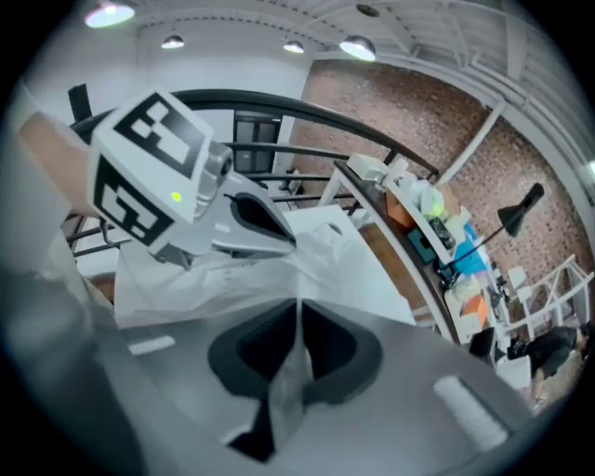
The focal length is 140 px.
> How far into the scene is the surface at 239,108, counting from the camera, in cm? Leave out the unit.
40.0
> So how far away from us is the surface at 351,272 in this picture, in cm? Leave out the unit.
30.3
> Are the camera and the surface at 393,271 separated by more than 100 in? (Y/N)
N
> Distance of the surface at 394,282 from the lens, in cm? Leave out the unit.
126.3
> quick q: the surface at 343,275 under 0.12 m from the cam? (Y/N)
N
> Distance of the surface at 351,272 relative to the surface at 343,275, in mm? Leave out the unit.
24
